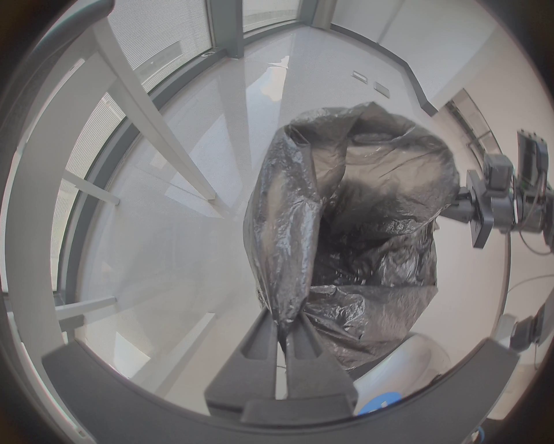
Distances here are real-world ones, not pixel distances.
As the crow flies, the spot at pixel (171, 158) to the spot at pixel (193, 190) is 21.4 centimetres.
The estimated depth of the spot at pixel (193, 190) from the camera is 39.6 centimetres.
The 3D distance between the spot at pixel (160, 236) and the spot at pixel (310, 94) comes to 79.2 centimetres.
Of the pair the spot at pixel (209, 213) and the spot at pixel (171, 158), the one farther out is the spot at pixel (209, 213).
